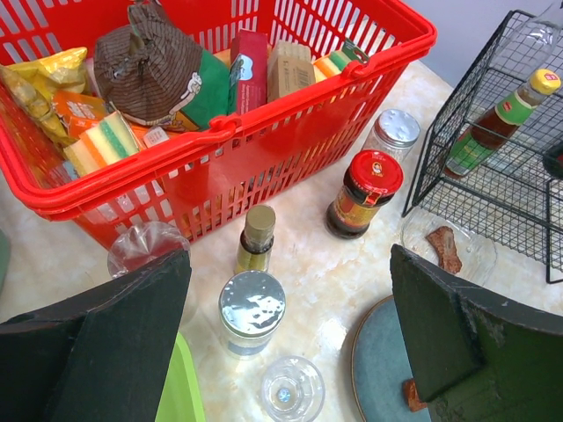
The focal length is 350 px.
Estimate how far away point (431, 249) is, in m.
0.524
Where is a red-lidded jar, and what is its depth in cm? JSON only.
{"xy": [374, 173], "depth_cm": 40.8}
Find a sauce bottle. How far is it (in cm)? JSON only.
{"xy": [489, 132], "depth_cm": 46.0}
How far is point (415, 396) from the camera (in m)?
0.387
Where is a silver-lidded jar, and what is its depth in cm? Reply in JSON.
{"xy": [252, 296], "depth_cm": 29.7}
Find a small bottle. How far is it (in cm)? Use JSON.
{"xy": [257, 236], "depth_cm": 34.1}
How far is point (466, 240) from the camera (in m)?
0.538
